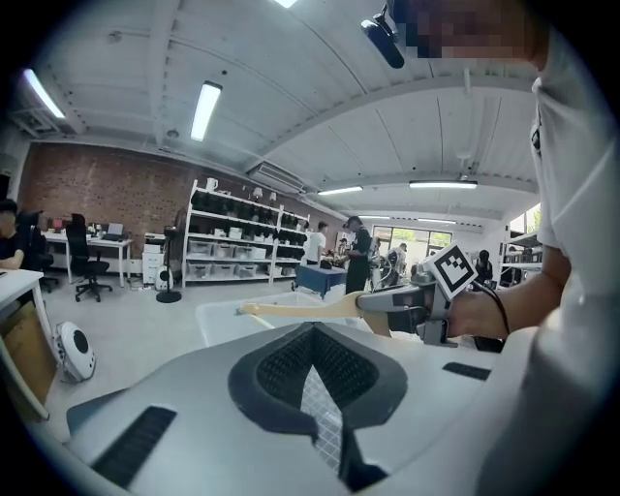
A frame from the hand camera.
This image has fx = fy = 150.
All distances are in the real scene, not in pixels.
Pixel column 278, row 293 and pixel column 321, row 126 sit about 3.2 m from each other.
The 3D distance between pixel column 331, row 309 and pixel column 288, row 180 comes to 3.8 m.
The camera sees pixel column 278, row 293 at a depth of 3.2 m.
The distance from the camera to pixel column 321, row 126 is 1.6 m.
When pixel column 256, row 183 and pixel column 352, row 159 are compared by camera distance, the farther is pixel column 256, row 183.
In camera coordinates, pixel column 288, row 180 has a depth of 3.5 m.
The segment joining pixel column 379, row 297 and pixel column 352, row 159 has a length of 3.0 m.
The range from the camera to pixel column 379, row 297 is 0.2 m.
